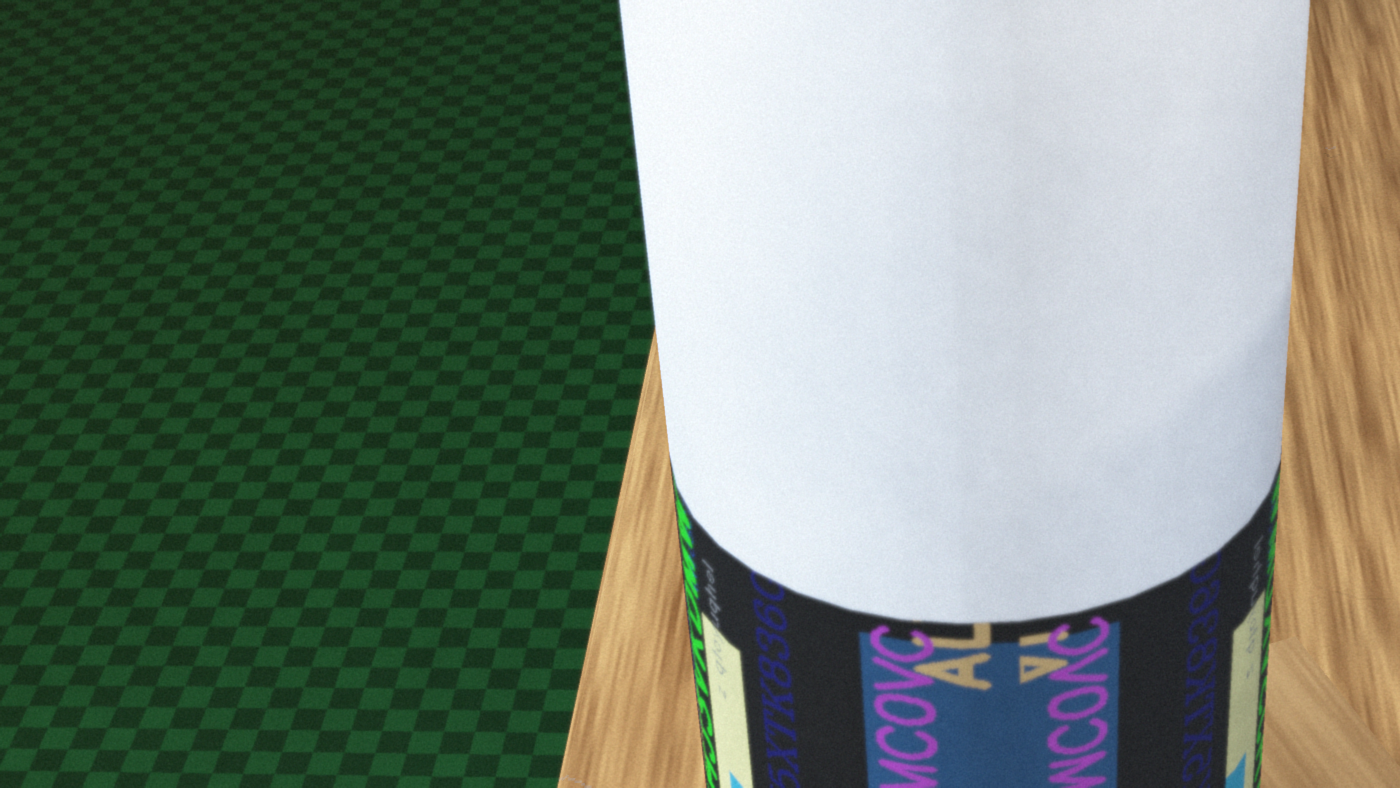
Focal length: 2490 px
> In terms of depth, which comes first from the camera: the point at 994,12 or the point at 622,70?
The point at 994,12.
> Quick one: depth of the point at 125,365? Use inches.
81.9in.
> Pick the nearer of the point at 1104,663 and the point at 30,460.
The point at 1104,663.
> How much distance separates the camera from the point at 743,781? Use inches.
14.5in.
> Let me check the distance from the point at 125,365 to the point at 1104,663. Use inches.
72.0in.
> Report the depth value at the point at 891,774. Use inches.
13.6in.
